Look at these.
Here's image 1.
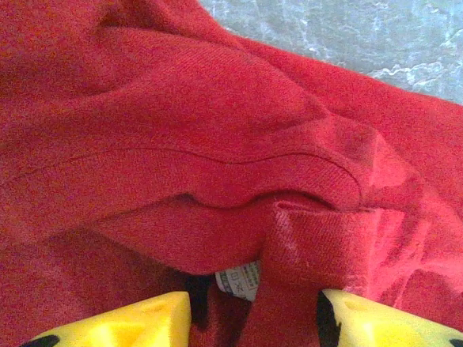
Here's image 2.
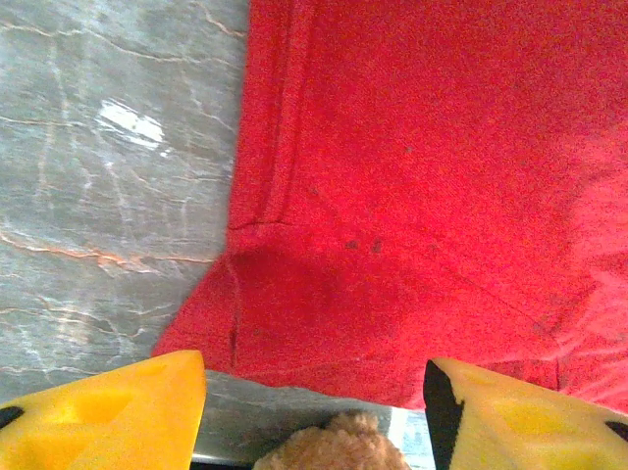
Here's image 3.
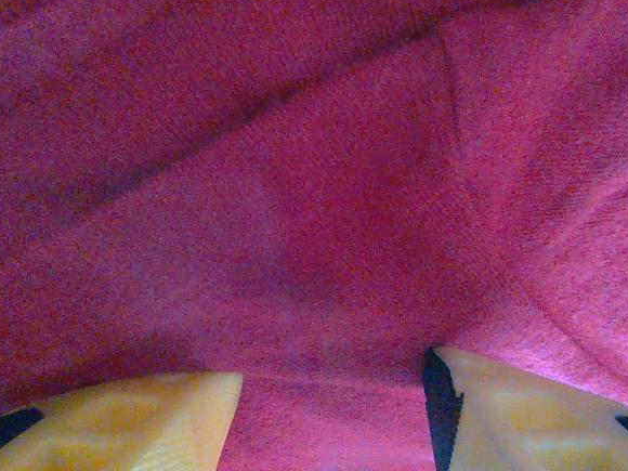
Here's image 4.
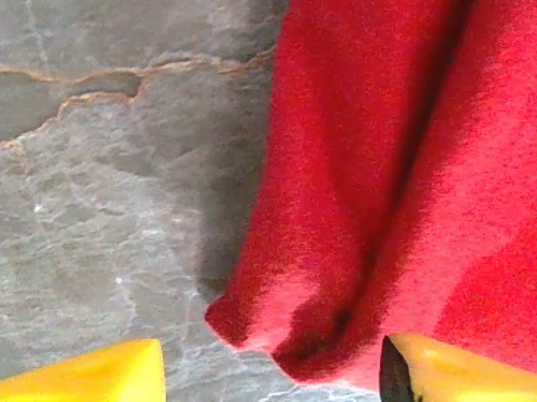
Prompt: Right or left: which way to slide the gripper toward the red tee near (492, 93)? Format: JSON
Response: {"answer": "right"}

